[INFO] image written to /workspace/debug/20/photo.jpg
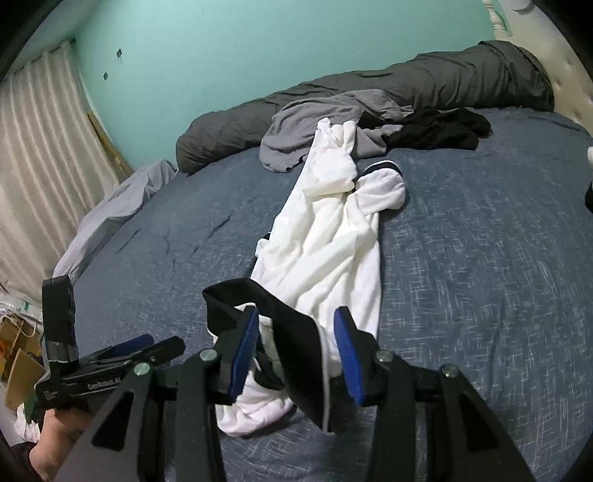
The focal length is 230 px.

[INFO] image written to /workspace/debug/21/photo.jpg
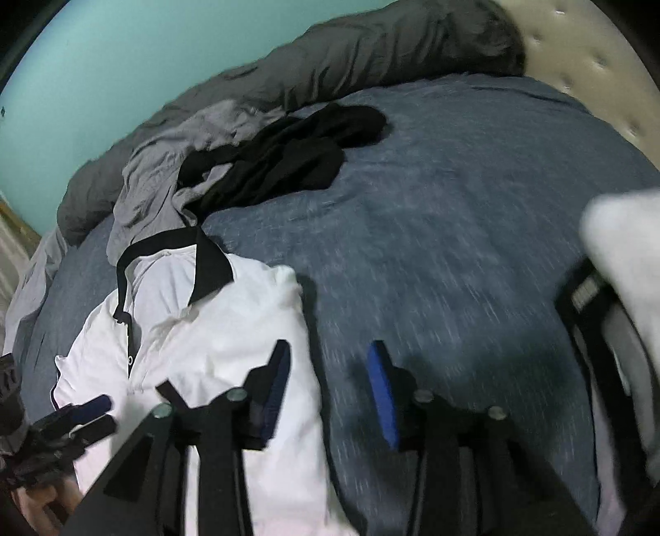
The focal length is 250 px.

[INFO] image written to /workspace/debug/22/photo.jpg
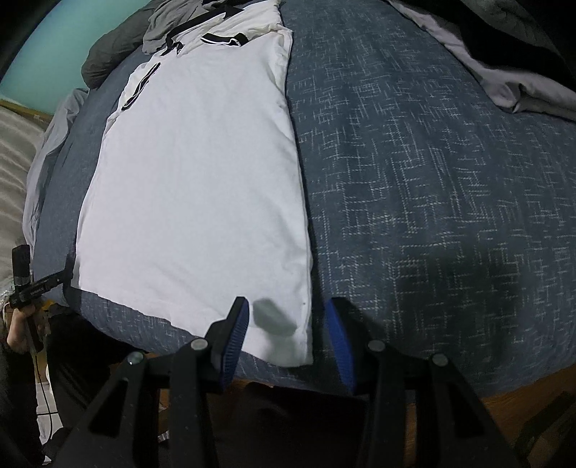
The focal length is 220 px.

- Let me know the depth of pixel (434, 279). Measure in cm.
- 9.8 centimeters
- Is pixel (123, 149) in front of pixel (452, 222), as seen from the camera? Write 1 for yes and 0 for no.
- 0
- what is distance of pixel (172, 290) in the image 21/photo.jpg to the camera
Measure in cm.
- 27.8 centimeters
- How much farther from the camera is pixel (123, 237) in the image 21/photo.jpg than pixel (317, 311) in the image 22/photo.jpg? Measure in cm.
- 31.2 centimeters
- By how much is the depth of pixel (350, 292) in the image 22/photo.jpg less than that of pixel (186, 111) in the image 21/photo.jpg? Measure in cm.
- 40.4 centimeters
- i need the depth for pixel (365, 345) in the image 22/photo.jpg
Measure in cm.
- 7.8 centimeters
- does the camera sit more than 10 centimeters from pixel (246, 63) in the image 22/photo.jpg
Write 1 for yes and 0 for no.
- 1
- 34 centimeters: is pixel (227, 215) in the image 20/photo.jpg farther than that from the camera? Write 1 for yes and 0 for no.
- 1
